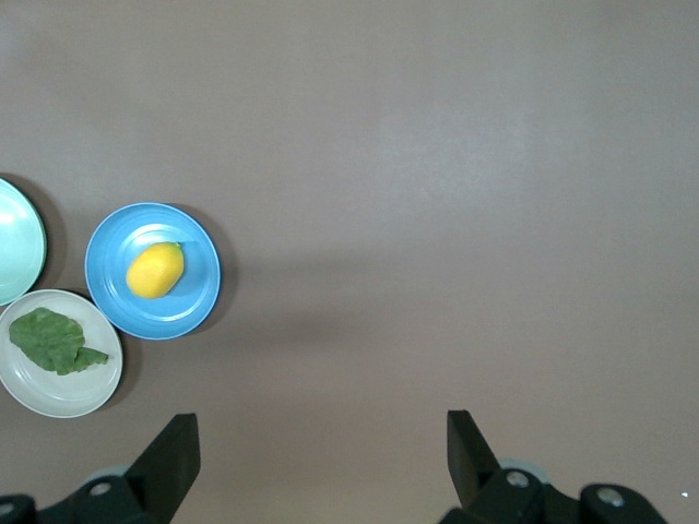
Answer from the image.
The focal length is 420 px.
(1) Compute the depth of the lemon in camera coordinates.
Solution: 55.7 cm
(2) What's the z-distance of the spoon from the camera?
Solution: spoon not visible
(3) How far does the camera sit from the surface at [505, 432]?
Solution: 62.4 cm
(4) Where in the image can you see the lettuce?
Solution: [51, 340]
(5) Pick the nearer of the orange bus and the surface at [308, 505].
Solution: not visible
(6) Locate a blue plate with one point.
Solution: [197, 306]
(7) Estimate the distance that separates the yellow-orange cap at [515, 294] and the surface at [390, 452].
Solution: not in this picture
